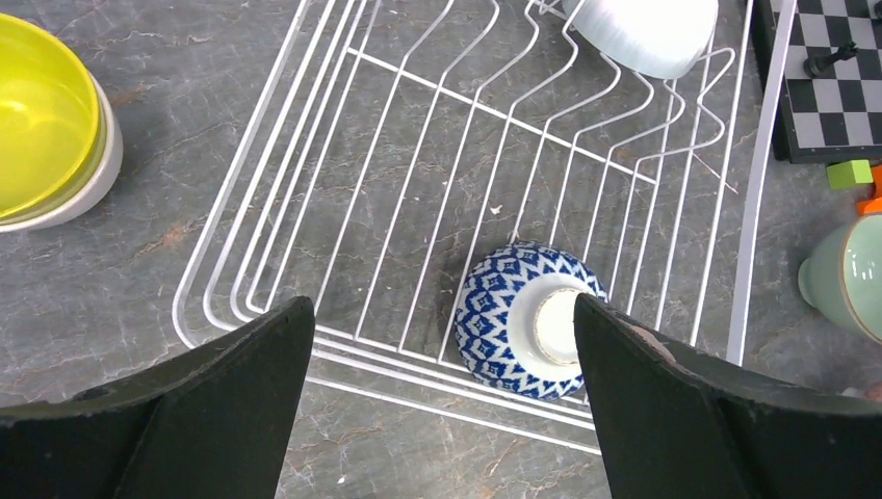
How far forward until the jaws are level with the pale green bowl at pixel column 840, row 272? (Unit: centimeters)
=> approx. 14.2 cm
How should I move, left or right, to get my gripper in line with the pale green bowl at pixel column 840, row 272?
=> right
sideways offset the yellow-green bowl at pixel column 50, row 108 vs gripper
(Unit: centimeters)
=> 23.5 cm to the left
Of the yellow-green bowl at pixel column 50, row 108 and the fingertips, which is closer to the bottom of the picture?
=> the fingertips
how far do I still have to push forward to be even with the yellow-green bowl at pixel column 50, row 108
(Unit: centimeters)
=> approx. 15.6 cm
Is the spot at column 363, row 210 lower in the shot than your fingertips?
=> no
